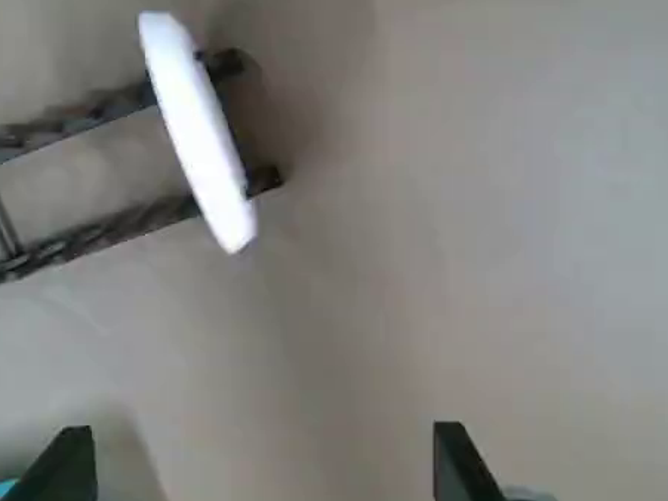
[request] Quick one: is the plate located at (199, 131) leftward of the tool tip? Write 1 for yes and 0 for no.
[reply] 1
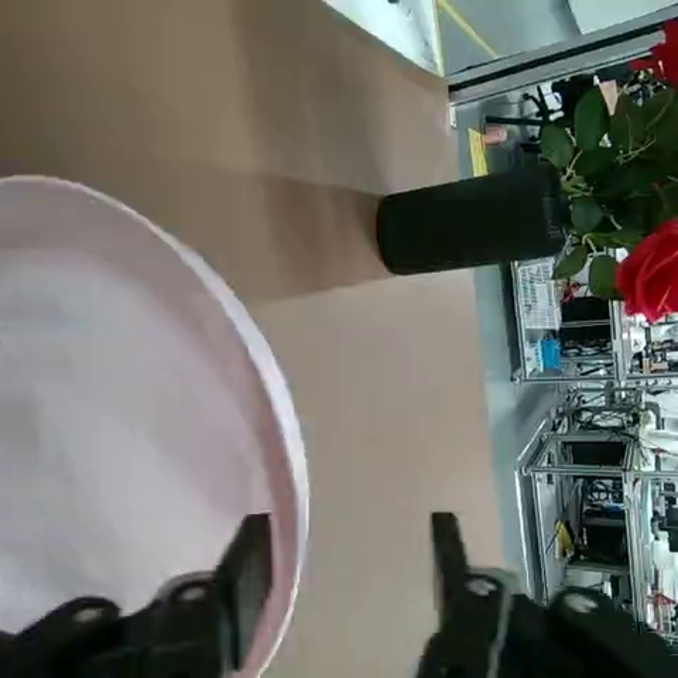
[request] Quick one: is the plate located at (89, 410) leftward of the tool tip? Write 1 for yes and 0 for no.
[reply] 1
